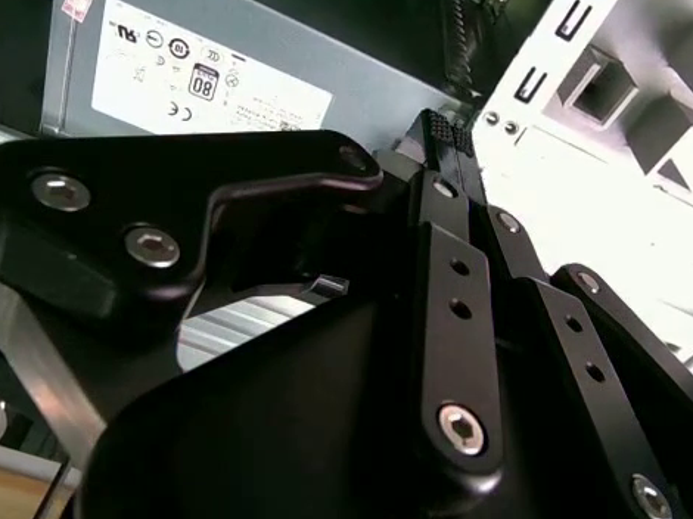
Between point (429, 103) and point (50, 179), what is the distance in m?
0.145

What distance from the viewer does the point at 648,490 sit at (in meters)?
0.072

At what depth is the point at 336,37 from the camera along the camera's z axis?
0.193 metres

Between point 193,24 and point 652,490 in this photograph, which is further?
point 193,24

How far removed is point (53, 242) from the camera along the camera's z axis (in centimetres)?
7.2

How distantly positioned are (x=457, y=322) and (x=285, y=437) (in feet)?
0.103

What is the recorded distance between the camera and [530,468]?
0.079m

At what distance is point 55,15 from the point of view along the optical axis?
0.646 feet

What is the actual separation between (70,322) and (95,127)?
6.50 inches

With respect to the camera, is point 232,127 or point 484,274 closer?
point 484,274

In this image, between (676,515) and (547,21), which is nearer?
(676,515)

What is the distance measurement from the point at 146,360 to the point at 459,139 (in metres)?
0.111

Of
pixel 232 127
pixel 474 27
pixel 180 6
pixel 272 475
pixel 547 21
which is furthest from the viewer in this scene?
pixel 474 27

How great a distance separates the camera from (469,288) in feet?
0.311

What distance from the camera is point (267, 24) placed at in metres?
0.191

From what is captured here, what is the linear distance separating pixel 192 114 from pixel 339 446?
0.560 ft

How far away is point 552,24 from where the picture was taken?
164 millimetres

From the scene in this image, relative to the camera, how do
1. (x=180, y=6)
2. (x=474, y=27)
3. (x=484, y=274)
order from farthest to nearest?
1. (x=474, y=27)
2. (x=180, y=6)
3. (x=484, y=274)

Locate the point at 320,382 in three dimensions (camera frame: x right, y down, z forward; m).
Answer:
(-0.003, 0.016, 0.076)

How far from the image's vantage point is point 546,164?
38.3 cm

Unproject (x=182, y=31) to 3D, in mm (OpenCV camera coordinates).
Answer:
(-54, -75, 195)

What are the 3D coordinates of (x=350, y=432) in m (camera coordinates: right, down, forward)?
(0.001, 0.021, 0.072)

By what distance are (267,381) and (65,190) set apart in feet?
0.120
